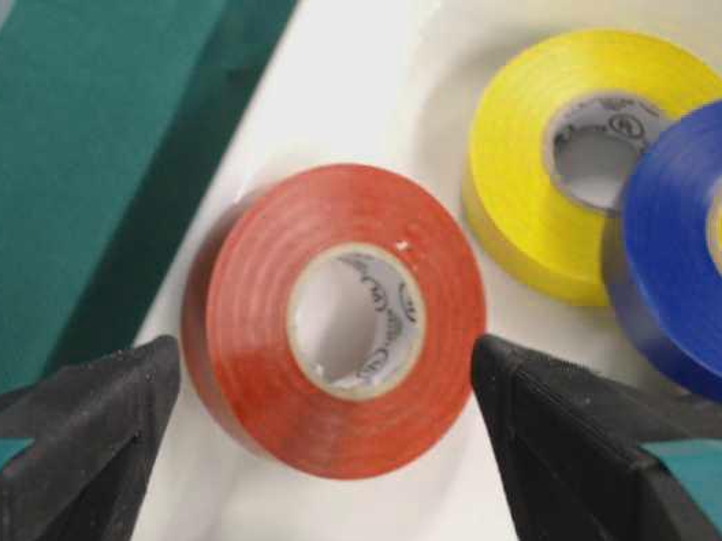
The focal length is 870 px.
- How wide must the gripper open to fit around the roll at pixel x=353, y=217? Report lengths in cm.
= 7.4
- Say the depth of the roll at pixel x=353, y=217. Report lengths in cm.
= 20.1
